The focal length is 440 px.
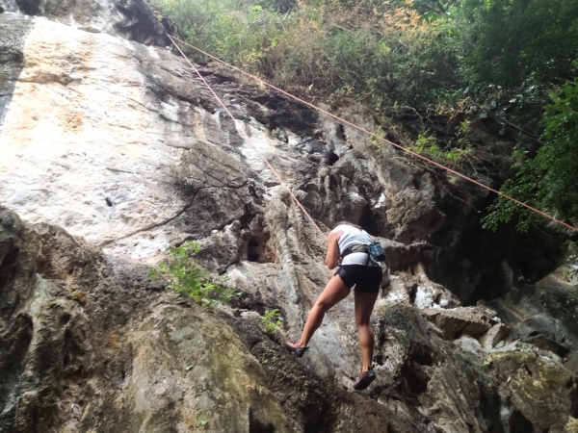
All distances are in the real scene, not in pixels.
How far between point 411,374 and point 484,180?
622 centimetres

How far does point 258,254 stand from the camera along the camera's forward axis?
651cm

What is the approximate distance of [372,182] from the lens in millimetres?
9141

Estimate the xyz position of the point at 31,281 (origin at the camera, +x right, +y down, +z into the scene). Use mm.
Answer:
(-2155, 544, 3668)

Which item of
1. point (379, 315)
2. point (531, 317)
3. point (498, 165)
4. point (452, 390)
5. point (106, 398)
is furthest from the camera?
point (498, 165)

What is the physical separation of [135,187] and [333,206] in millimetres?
3708

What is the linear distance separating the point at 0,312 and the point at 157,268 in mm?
1628

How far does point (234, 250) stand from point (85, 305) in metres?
2.29

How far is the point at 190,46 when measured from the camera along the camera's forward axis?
11.2m

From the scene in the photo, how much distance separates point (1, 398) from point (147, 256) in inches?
94.7

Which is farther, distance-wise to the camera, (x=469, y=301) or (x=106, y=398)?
(x=469, y=301)

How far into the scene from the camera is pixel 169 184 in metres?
6.25

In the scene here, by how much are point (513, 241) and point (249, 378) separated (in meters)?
9.21

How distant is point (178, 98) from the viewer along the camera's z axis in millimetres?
8547

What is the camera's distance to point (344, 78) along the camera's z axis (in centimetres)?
1122

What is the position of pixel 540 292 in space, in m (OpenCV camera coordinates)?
(5.16, 1.57, 8.99)

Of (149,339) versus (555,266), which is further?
(555,266)

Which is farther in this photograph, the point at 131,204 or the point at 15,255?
the point at 131,204

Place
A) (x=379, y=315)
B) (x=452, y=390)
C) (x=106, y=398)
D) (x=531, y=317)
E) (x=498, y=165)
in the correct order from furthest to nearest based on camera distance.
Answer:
(x=498, y=165) → (x=531, y=317) → (x=379, y=315) → (x=452, y=390) → (x=106, y=398)

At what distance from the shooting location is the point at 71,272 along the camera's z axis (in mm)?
4133

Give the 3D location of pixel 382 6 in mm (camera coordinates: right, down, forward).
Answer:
(2869, -6430, 13398)

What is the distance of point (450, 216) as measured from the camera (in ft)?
31.4

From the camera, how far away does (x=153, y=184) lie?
6113 millimetres
